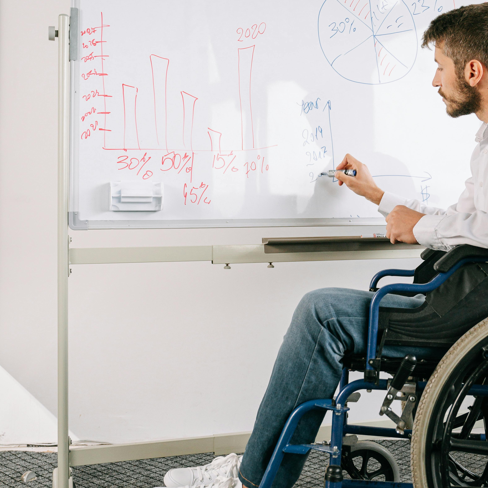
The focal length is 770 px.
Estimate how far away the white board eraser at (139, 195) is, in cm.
183.6
